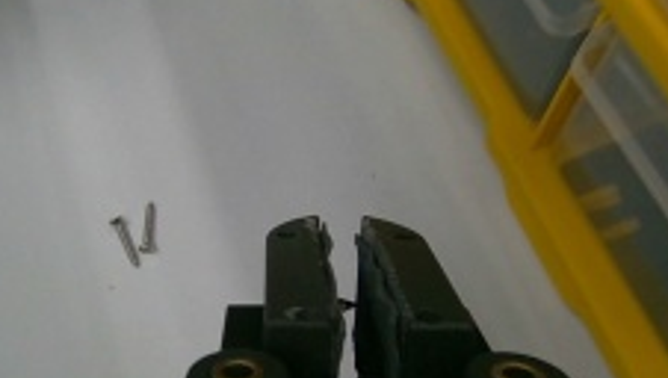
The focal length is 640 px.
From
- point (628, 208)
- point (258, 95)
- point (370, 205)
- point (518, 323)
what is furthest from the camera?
point (258, 95)

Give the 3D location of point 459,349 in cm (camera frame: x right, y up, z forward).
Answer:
(1.5, -1.9, 7.6)

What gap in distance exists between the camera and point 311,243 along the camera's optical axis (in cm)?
10.0

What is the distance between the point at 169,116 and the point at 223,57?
0.041 meters

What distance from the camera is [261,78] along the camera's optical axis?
12.33 inches

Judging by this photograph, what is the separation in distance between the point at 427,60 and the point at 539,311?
0.128 meters

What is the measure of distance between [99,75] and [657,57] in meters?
0.247

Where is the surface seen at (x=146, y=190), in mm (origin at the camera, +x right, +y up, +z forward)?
(-86, -1, 288)

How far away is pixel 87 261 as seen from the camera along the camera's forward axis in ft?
0.896

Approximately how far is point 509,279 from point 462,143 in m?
0.065

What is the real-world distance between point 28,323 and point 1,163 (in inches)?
3.27

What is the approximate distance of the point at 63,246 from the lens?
0.906 feet

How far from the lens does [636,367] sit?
8.91 inches

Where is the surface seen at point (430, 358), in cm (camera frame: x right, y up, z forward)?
(1.1, -2.0, 7.6)

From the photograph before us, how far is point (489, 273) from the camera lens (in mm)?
267

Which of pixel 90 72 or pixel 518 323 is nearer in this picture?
pixel 518 323

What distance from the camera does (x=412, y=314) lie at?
7.7cm

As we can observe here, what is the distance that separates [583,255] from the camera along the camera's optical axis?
0.244 m

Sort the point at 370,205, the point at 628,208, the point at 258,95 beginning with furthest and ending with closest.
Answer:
the point at 258,95, the point at 370,205, the point at 628,208

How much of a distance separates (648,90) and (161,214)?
0.636 ft

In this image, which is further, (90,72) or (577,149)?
(90,72)

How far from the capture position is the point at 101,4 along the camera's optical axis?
337 millimetres

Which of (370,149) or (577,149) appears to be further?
(370,149)
